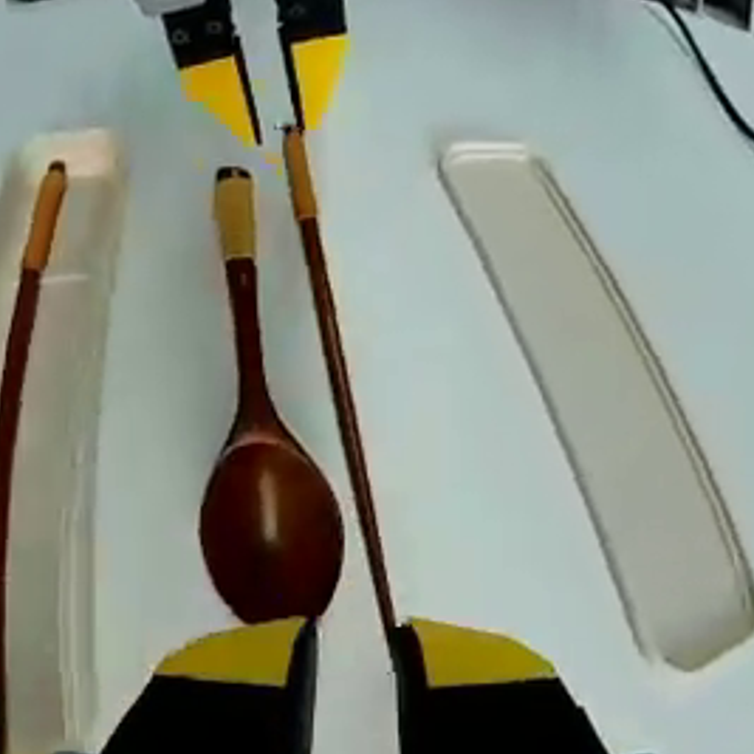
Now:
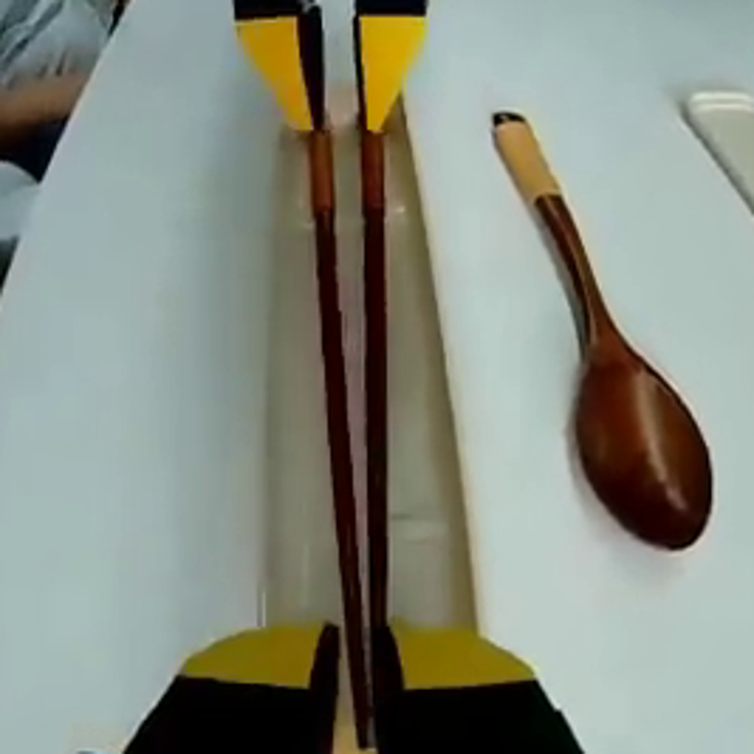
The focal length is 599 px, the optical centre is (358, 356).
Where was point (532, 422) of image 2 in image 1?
[173, 492]
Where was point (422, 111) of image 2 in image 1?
[154, 166]
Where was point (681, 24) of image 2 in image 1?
[476, 68]
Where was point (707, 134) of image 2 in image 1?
[454, 187]
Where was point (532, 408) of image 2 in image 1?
[176, 478]
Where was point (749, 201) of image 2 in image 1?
[483, 264]
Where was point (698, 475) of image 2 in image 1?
[323, 563]
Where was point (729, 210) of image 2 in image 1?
[454, 274]
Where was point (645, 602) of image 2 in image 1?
hidden
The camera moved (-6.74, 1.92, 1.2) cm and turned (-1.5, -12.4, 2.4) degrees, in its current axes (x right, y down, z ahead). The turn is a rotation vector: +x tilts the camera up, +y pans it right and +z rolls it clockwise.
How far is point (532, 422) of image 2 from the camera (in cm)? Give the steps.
In image 1: (173, 492)
Lens distortion: too large to triangulate
Depth by eye: about 17.1 cm
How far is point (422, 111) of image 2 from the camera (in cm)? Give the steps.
In image 1: (154, 166)
Lens distortion: too large to triangulate
Depth by eye: about 24.6 cm
